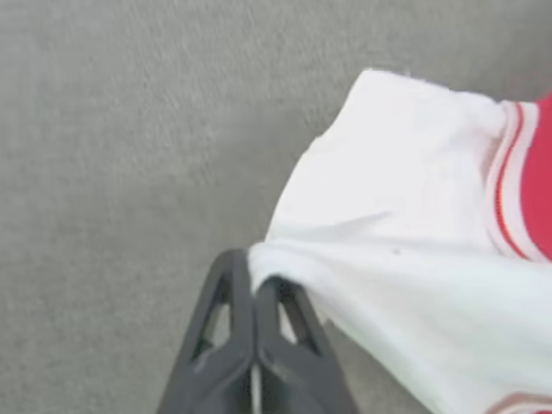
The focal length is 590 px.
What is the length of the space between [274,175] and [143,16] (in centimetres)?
12.1

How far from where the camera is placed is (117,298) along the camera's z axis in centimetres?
25.8

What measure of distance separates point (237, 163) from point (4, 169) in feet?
0.372

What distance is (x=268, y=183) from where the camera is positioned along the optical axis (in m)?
0.279

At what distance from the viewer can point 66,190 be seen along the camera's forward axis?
10.87 inches

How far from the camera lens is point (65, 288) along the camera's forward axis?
0.852 feet

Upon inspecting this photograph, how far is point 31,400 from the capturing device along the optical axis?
24.4 cm

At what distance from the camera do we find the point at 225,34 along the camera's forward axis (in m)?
0.313

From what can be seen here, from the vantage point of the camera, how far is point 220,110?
294 millimetres

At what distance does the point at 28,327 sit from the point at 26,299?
0.012m

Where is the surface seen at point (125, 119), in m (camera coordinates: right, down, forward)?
(-0.076, -0.045, 0.291)

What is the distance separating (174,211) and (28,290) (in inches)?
2.87

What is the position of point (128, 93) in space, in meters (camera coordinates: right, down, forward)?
(-0.076, -0.059, 0.297)

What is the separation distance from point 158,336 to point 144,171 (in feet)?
0.257

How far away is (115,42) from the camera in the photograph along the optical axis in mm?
310

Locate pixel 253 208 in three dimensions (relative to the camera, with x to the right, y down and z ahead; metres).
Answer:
(-0.011, 0.000, 0.274)

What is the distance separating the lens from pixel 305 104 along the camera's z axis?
0.296 meters
